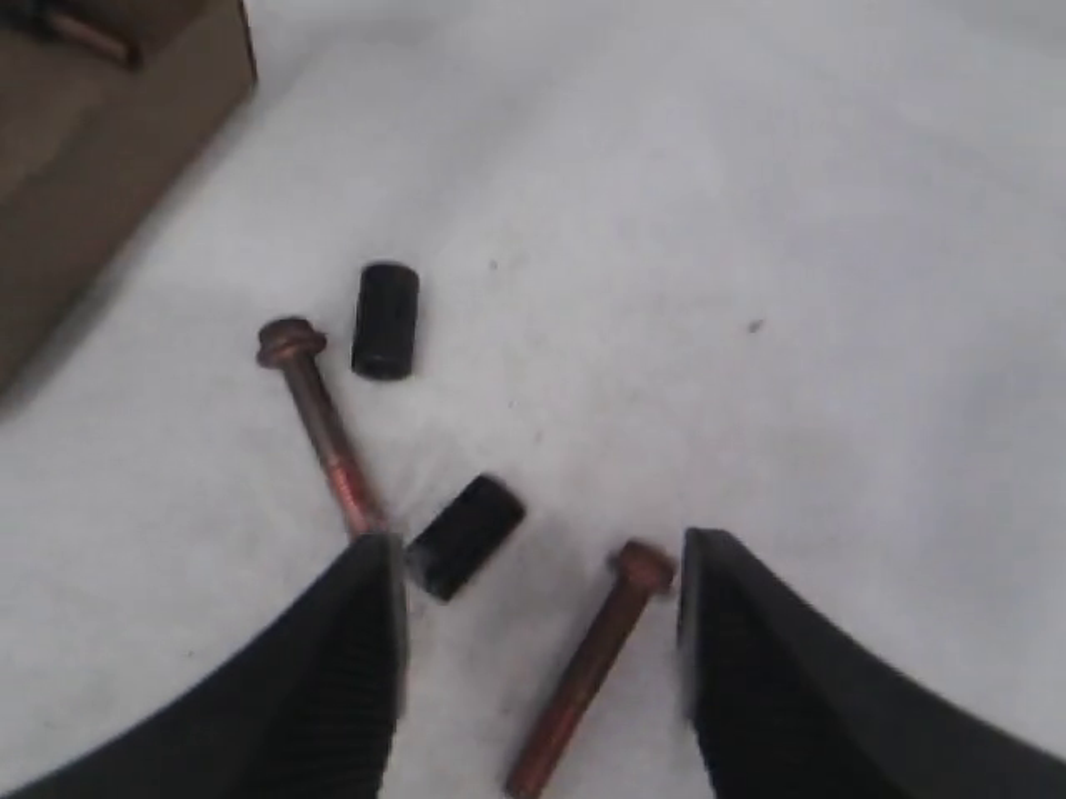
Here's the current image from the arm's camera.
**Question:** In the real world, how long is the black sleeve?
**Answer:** Around 1.3 inches.

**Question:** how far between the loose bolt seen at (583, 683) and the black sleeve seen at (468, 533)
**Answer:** Around 1.8 inches.

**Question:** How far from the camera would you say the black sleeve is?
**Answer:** Around 7.9 inches.

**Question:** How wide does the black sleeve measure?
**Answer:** Around 0.7 inches.

